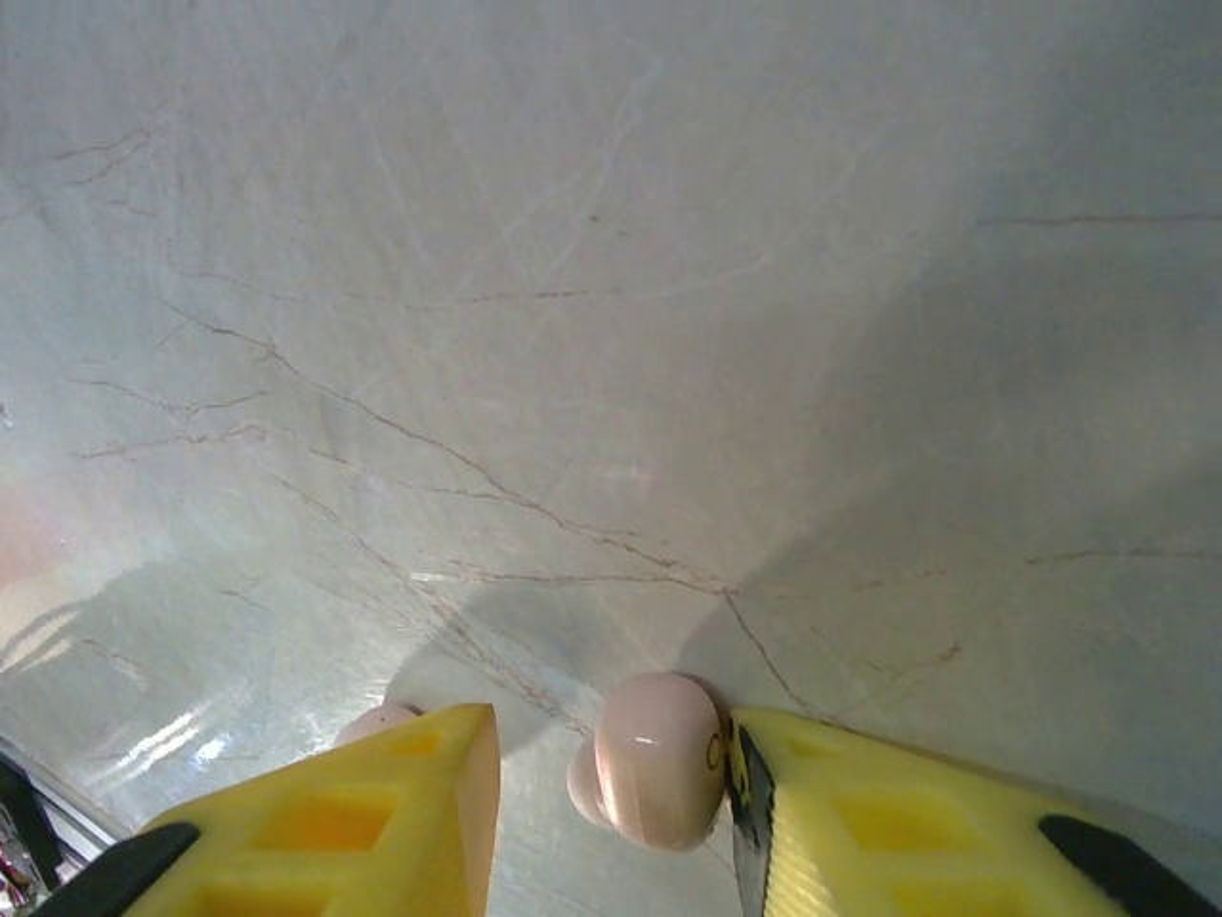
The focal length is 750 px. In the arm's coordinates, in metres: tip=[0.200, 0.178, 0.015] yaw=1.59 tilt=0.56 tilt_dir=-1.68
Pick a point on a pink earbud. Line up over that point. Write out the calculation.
Pink earbud: at (646, 782)
Spot straight below the gripper: (614, 744)
Gap right in the image ≈ 0.007 m
Gap up in the image ≈ 0.000 m
Image right, in the arm's axes = (cos(yaw), sin(yaw)) = (cos(1.59), sin(1.59)) = (-0.019, 1.000)
Image up, in the arm's axes = (-sin(yaw), cos(yaw)) = (-1.000, -0.019)
Move = gap right × image right + gap up × image up = 0.007 × (-0.019, 1.000) + 0.000 × (-1.000, -0.019) = (0.000, 0.007) m
Target = tip + move = (0.200, 0.178) + (0.000, 0.007) = (0.200, 0.185) m
Distance to move = √(0.000² + 0.007²) = 0.007 m
Lined up before moving (within 0.02 m)? 0.007 < 0.02, so yes
